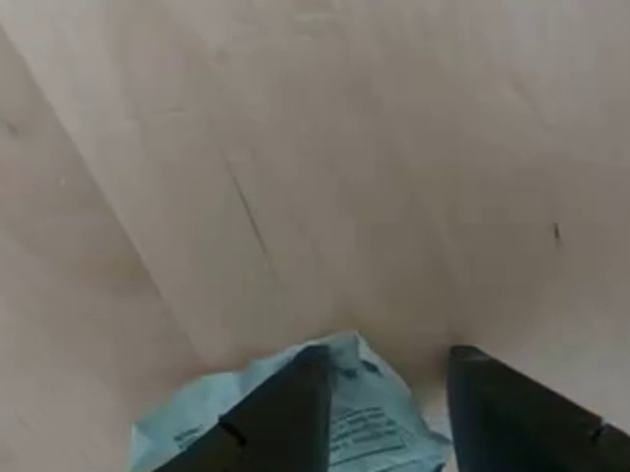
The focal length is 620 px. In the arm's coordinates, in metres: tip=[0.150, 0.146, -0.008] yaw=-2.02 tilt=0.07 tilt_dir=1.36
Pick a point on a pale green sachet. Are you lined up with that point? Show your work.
Pale green sachet: pixel (351, 431)
Where the gripper would land: (387, 366)
Offset right in the picture ≈ -0.006 m
Offset up in the picture ≈ -0.013 m
Picture right, in the arm's axes = (cos(yaw), sin(yaw)) = (cos(-2.02), sin(-2.02)) = (-0.434, -0.901)
Picture up, in the arm's axes = (-sin(yaw), cos(yaw)) = (0.901, -0.434)
Move = offset right · picture right + offset up · picture up = -0.006 · (-0.434, -0.901) + (-0.013) · (0.901, -0.434) = (-0.009, 0.011) m
Target = tip + move = (0.150, 0.146) + (-0.009, 0.011) = (0.141, 0.157) m
Length of the move = √((-0.009)² + 0.011²) = 0.014 m
Lined up (within 0.02 m)? 0.014 < 0.02, so yes
